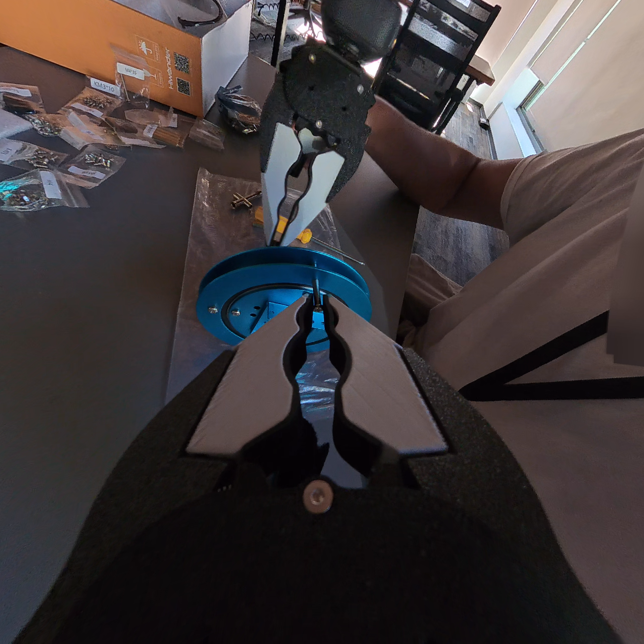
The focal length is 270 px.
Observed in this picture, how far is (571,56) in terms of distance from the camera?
293.8 centimetres

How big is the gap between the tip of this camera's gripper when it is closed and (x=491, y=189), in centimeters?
36.8

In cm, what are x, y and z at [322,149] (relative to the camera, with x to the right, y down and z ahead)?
(0.0, -16.1, 25.2)

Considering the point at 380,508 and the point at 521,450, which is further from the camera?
the point at 521,450

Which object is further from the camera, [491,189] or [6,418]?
[491,189]

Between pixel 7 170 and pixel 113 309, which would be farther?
pixel 7 170

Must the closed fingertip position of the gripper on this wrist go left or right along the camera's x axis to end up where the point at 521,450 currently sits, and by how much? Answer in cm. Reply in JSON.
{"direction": "right", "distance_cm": 17.9}

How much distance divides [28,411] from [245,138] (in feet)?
1.364

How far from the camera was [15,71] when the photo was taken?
0.318 metres

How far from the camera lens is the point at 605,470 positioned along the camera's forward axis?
0.193m

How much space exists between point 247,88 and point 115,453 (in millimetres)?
607

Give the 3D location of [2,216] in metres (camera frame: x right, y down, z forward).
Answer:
(-0.266, -0.087, 0.225)

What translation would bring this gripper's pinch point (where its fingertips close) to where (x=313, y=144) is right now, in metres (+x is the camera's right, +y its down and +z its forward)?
(-0.008, -0.150, 0.097)

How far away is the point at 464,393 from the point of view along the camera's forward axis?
0.980ft

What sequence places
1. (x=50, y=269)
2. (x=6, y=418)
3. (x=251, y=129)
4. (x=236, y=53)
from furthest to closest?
(x=236, y=53) > (x=251, y=129) > (x=50, y=269) > (x=6, y=418)

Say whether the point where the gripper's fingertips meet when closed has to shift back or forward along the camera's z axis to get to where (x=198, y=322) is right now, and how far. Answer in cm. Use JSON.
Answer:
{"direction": "forward", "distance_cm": 8.2}

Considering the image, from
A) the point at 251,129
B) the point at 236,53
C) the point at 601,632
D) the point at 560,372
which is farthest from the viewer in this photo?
the point at 236,53

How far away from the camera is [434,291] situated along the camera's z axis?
49.7 cm

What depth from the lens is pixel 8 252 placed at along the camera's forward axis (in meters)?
0.212

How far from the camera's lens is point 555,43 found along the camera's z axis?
338.4 centimetres

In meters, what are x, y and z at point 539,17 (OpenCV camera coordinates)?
(3.176, -4.449, 3.945)

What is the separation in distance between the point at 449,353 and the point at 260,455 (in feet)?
1.103

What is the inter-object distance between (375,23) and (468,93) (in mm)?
6421

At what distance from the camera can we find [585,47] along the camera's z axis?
9.016 ft

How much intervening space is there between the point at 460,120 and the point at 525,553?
5.300 metres

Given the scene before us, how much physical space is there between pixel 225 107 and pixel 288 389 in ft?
1.565

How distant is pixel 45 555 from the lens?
5.57 inches
